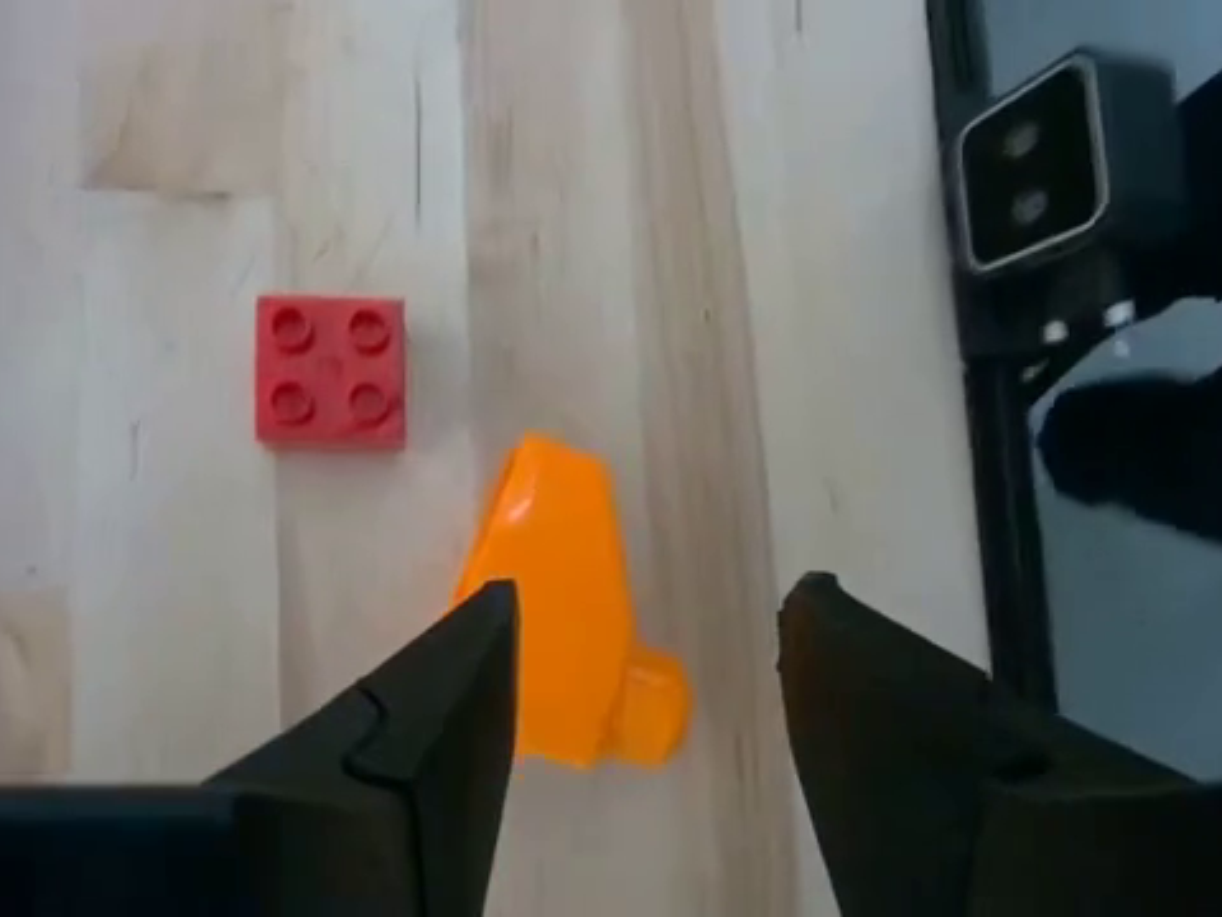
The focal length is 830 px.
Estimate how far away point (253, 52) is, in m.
0.202
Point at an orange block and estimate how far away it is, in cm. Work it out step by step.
Location: (602, 686)
Edge pixels: (504, 466), (613, 754)
Span in pixels = √((613 - 504)² + (754 - 466)²) = 308 px
Physical span ≈ 6.5 cm
Distance = focal length · physical span / span in pixels = 830 · 6.5 / 308 = 17.5 cm
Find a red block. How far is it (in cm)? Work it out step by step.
Location: (329, 340)
Edge pixels: (255, 371), (403, 371)
Span in pixels = 403 - 255 = 148 px
Physical span ≈ 3.2 cm
Distance = focal length · physical span / span in pixels = 830 · 3.2 / 148 = 17.9 cm
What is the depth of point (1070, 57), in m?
0.197
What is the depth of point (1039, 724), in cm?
6.7
